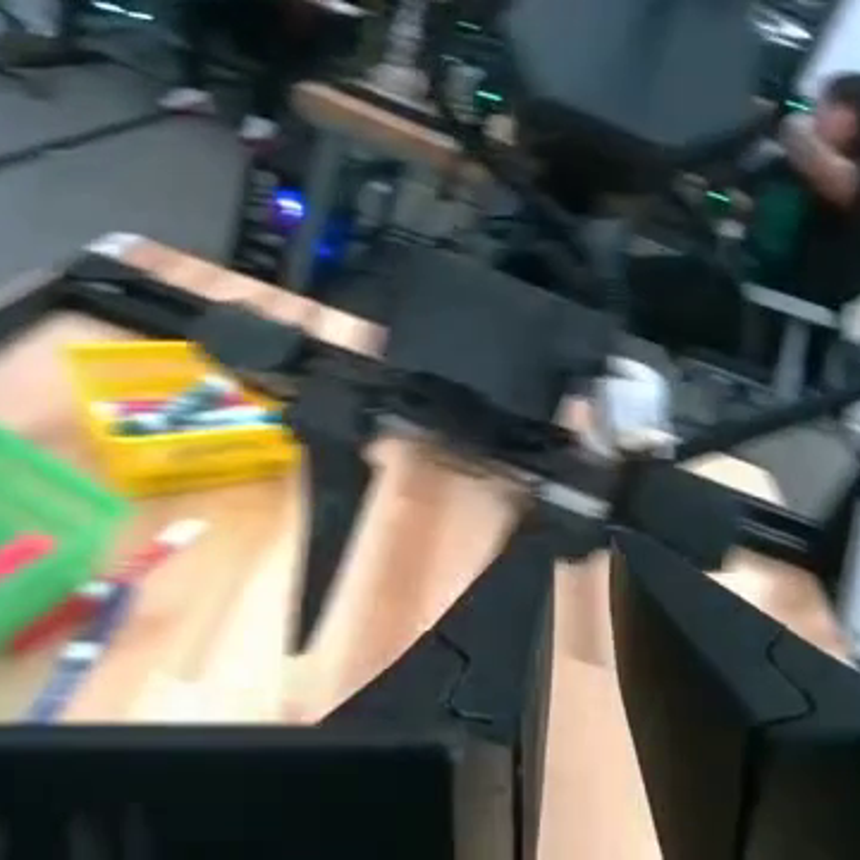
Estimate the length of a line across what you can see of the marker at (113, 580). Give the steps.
Real size ≈ 13.0 cm
Edges: (14, 653), (196, 521)
Size in pixels = √((196 − 14)² + (653 − 521)²) = 225 px
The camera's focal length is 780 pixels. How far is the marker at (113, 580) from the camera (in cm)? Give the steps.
Depth = focal length × real size ÷ size in pixels = 780 × 13.0 ÷ 225 = 45.1 cm
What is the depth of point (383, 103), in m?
1.869
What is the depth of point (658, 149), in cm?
20.9
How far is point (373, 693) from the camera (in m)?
0.064
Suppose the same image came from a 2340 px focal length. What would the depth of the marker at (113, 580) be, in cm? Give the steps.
Depth = focal length × real size ÷ size in pixels = 2340 × 13.0 ÷ 225 = 135.2 cm
